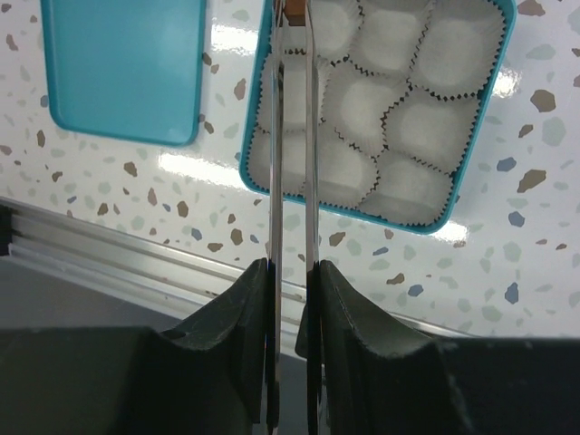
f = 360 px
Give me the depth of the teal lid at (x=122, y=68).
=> 37.8 centimetres
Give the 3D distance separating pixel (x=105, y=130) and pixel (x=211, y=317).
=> 39.6 centimetres
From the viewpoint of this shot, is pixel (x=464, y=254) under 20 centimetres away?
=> No
